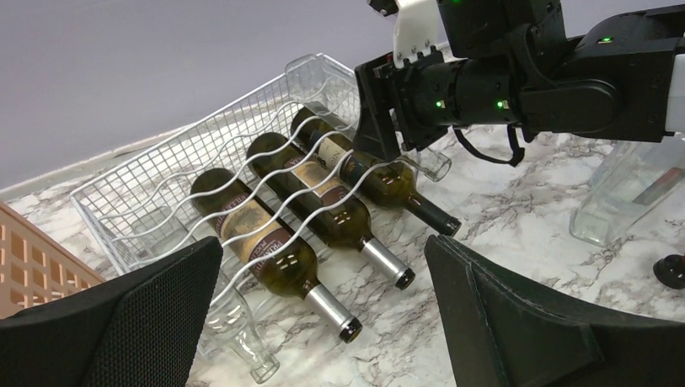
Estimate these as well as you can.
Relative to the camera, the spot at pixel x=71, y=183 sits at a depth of 0.592 metres.
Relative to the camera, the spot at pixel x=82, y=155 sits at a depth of 0.618 metres.
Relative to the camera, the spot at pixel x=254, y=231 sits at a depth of 0.429 metres.
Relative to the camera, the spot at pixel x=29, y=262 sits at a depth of 0.258 metres.
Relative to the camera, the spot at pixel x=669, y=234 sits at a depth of 0.513 metres.
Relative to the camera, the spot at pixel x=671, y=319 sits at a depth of 0.443 metres.
